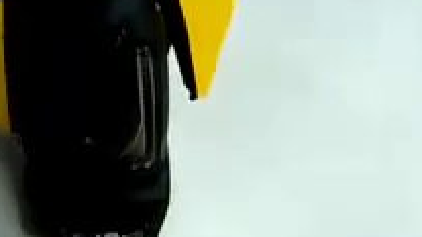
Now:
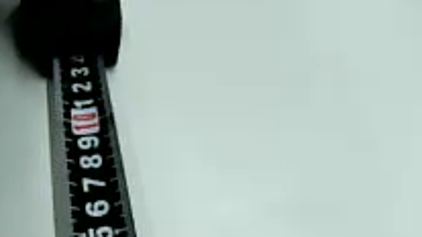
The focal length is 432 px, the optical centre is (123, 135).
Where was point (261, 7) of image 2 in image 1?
[336, 132]
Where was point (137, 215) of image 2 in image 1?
out of view
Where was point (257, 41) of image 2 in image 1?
[332, 189]
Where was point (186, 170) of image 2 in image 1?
out of view
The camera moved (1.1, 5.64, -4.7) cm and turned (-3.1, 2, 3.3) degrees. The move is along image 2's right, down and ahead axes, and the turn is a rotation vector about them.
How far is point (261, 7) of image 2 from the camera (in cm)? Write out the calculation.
In image 1: (336, 132)
Lens distortion: too large to triangulate
Estimated depth: about 23.0 cm
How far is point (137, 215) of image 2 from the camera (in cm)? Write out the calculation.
In image 1: out of view, so can't triangulate
Estimated depth: about 15.5 cm
